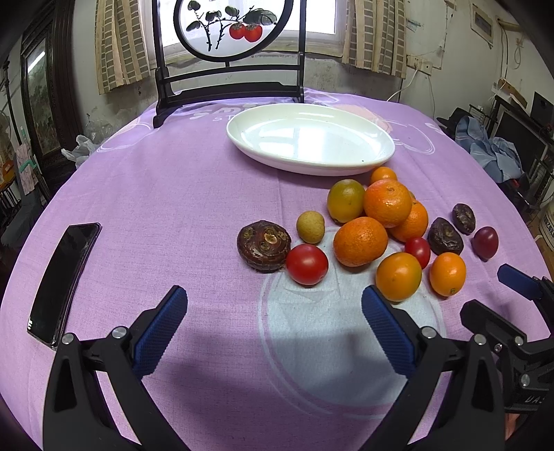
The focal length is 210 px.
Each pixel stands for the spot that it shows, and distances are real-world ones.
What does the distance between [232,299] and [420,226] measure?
7.05 inches

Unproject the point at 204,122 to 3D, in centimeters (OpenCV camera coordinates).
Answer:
(-14.0, -21.3, 37.4)

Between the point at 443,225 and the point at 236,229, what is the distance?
0.707ft

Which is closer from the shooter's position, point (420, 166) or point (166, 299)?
point (166, 299)

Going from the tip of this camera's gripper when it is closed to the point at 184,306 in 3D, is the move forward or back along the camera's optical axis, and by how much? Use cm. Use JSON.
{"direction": "back", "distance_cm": 2.5}

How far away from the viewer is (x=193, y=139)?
328mm

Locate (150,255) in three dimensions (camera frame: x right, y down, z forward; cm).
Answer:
(-11.5, 2.4, 17.4)

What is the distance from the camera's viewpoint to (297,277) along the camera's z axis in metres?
0.150

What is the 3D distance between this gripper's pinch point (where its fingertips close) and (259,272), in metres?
0.038

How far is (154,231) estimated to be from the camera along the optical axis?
192 millimetres

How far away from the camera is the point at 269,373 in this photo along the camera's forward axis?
0.375ft

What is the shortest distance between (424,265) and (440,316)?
0.050 m

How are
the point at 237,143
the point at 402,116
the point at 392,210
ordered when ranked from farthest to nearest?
the point at 402,116
the point at 237,143
the point at 392,210

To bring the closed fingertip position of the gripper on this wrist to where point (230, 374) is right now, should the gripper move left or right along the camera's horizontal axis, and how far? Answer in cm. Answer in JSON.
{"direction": "left", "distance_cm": 2.8}

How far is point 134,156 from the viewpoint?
0.979 feet

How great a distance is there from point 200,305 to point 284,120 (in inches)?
13.58

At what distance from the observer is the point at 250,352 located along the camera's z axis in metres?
0.124

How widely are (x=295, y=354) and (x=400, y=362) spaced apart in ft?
0.255

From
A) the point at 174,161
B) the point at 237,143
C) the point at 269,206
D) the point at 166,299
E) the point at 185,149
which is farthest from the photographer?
the point at 185,149

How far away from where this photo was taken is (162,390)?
9.9 cm

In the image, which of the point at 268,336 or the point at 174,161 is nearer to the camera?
the point at 268,336

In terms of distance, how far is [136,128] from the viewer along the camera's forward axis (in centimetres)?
39.1

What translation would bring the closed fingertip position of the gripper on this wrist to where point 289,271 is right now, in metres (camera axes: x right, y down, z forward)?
(0.011, -0.004, 0.022)

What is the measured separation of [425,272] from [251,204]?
0.189 metres

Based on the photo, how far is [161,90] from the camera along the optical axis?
391 millimetres

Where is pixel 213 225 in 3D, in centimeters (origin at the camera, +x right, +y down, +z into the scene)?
(-5.8, -0.3, 19.9)
